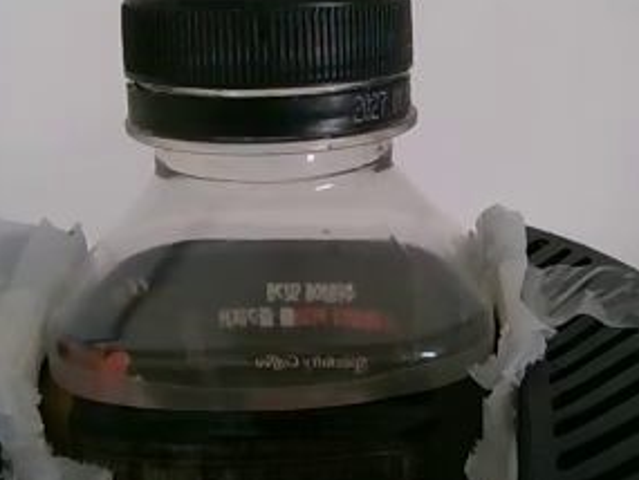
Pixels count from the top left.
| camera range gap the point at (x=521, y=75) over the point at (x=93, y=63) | 0.12 m |
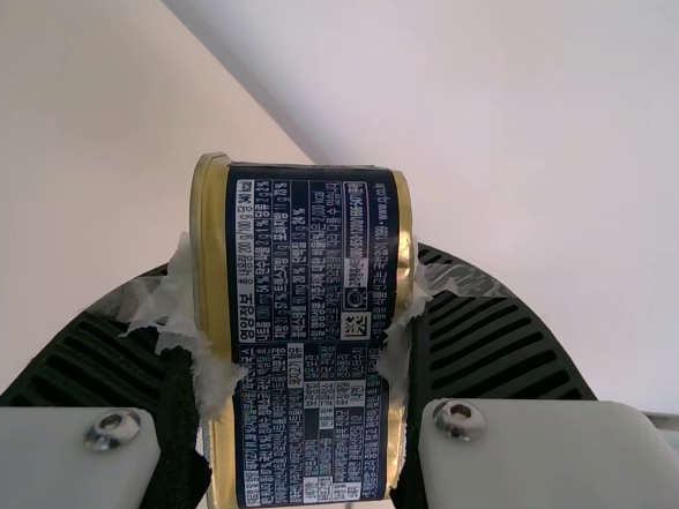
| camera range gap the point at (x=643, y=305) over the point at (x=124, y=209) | 0.44 m |
